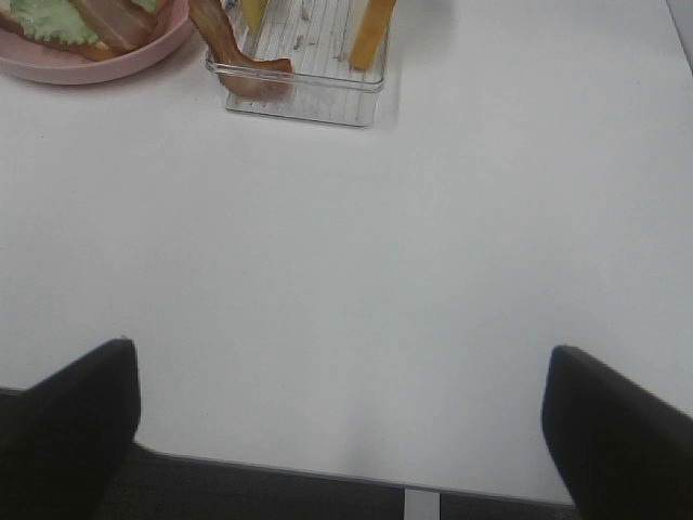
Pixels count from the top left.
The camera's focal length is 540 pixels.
To move the sandwich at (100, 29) toward the middle of the image, do I slide it right or left? Answer: right
Going to the sandwich and then back again, does the gripper move rightward first, in the camera's view? Answer: no
To tow the pink plate at (27, 60) further from the centre of the photo, which side of it should the rope be tied to, left or right? Answer: left
